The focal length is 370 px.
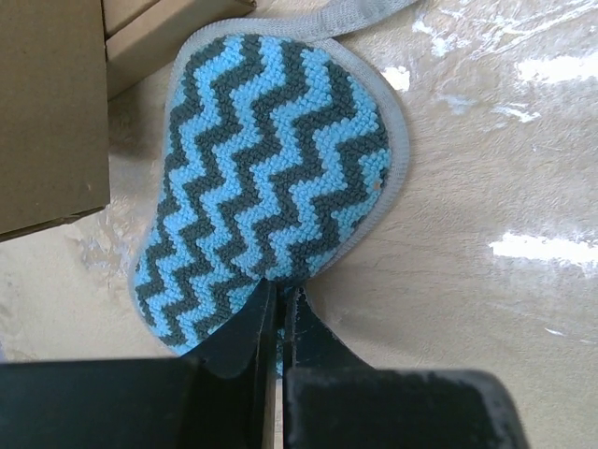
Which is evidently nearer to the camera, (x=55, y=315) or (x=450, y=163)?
(x=450, y=163)

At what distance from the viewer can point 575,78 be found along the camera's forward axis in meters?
0.102

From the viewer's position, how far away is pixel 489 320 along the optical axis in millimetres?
131

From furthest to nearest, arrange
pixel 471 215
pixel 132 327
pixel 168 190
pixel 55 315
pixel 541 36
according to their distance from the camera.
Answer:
pixel 55 315 → pixel 132 327 → pixel 168 190 → pixel 471 215 → pixel 541 36

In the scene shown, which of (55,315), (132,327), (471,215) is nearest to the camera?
(471,215)

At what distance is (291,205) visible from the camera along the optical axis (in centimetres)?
12.9

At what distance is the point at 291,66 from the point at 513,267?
0.100 metres

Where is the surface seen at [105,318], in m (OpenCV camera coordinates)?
(-0.119, 0.054, 0.215)

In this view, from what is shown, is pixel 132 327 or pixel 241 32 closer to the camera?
pixel 241 32

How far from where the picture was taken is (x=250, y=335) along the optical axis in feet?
0.291

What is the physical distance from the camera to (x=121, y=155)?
172 millimetres

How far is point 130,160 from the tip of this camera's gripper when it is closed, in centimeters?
9.6

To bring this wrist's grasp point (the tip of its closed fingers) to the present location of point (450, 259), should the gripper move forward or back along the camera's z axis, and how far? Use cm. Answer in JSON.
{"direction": "back", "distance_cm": 1.8}

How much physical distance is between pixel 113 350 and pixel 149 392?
0.736ft

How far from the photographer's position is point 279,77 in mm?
119

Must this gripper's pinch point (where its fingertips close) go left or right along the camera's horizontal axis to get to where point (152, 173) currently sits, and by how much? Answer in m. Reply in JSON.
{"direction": "left", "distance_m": 0.063}

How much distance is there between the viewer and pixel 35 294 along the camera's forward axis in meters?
0.236

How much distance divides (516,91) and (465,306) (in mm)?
74

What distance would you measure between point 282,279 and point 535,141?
0.096 m

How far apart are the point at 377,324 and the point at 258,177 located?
7.6 centimetres

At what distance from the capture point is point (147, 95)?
0.156 metres

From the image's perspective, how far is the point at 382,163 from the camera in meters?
0.120

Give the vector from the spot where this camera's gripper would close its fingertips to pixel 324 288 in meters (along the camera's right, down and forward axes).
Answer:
(0.016, 0.001, 0.005)

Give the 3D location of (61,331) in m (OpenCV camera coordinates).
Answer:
(-0.160, 0.068, 0.236)

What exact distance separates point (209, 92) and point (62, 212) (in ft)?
0.216

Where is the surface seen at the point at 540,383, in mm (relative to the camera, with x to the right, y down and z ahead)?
(85, 57, 131)

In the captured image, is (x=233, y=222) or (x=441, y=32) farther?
(x=233, y=222)
